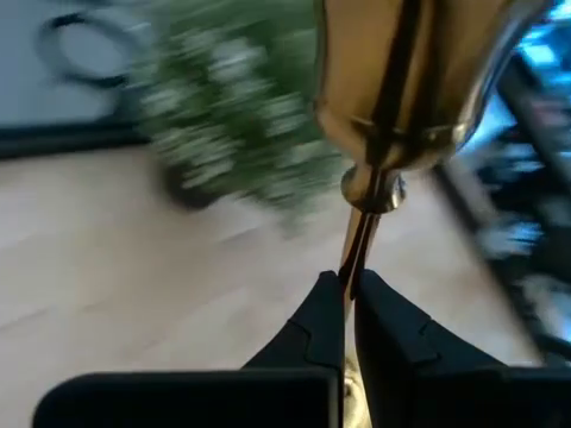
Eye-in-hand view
Q: Which one is closer up, the surface at (113, 117) or the surface at (201, 33)?
A: The surface at (201, 33)
Q: At what distance from the camera does the surface at (264, 250) appear (m)?
A: 0.398 m
Q: Hey, which is nearer the camera, the surface at (108, 239) or the surface at (558, 403)?
A: The surface at (558, 403)
Q: If you measured from the camera, would the surface at (99, 202) or the surface at (201, 181) be closer?
A: The surface at (201, 181)
Q: So how far is the surface at (108, 239) from the surface at (558, 403) (m)?
A: 0.324 m
